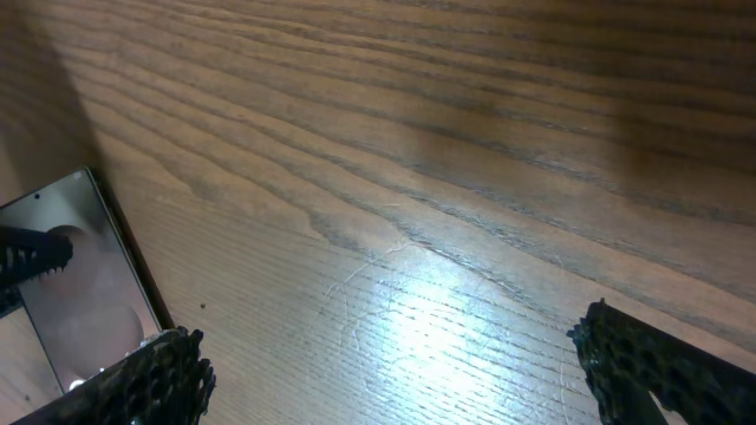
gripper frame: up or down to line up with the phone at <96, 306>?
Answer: Down.
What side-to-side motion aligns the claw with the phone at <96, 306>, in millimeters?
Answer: Left 184 mm.
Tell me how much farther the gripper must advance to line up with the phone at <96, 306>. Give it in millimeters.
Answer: About 128 mm.
